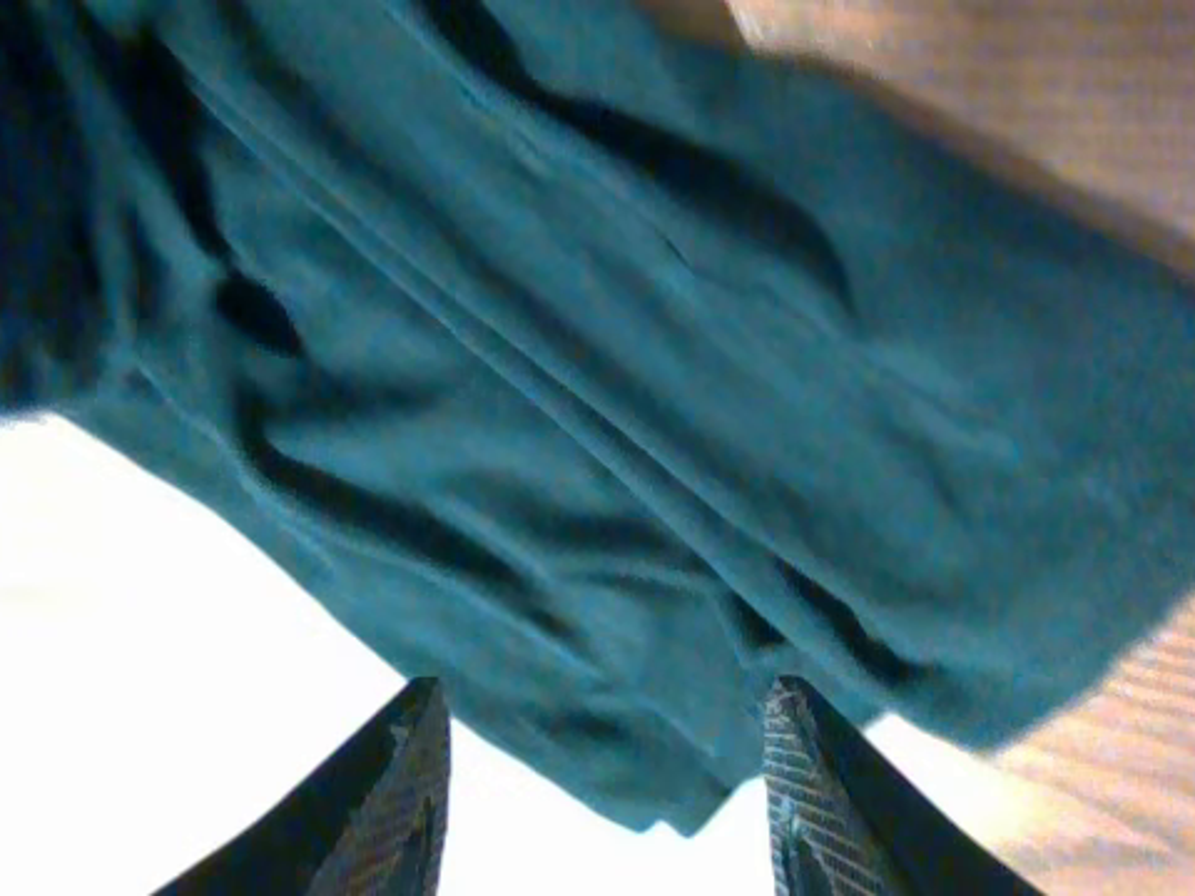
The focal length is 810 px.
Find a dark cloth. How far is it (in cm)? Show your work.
Position in the image: (683, 406)
Endpoints: (66, 105), (1114, 656)
Size in the image = √((1114 - 66)² + (656 - 105)²) = 1184 px
Physical size ≈ 23.7 cm
Depth = focal length × physical size / size in the image = 810 × 23.7 / 1184 = 16.2 cm
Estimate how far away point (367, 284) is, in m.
0.165
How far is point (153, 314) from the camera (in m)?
0.177
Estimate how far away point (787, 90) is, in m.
0.133
